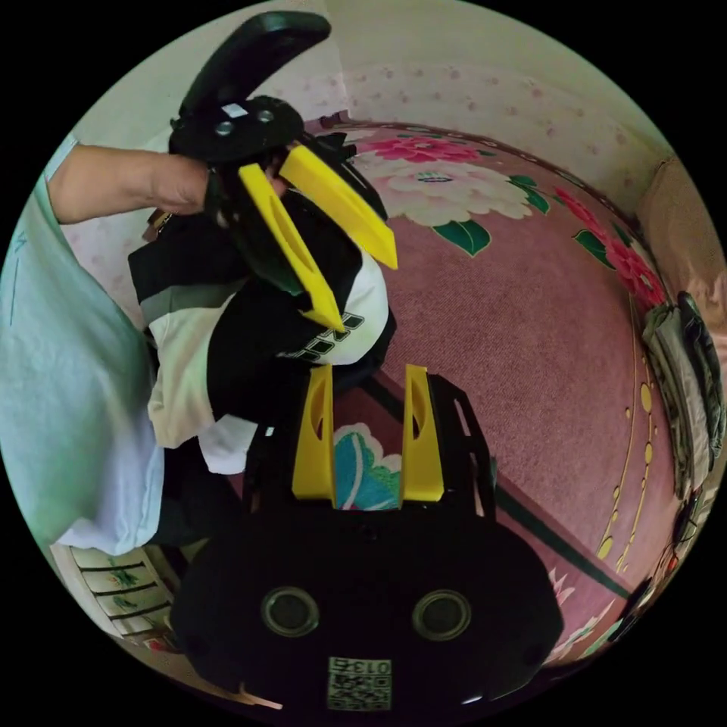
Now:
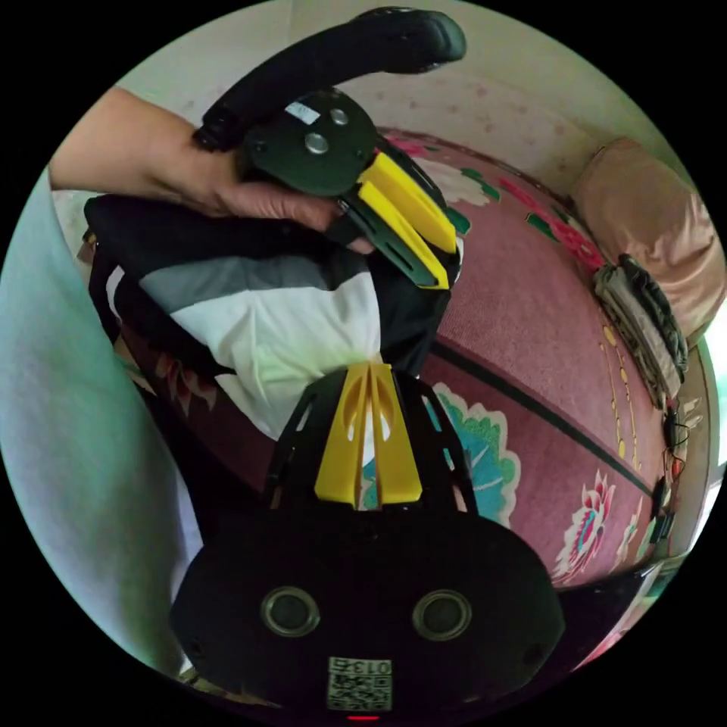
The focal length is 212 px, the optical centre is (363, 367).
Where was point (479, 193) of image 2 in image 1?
[522, 204]
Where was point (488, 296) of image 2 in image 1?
[470, 332]
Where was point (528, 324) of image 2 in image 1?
[516, 374]
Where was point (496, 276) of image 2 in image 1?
[495, 306]
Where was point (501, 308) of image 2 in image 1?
[482, 349]
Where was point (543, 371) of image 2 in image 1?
[512, 440]
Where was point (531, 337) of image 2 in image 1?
[513, 392]
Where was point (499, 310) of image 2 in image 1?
[477, 351]
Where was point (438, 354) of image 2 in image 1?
[370, 391]
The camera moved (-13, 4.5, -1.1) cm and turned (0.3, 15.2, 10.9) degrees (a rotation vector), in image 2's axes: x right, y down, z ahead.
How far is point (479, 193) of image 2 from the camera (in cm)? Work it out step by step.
In image 1: (522, 204)
Lens distortion: too large to triangulate
Depth ≈ 44.3 cm
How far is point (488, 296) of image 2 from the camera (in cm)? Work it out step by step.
In image 1: (470, 332)
Lens distortion: too large to triangulate
Depth ≈ 27.0 cm
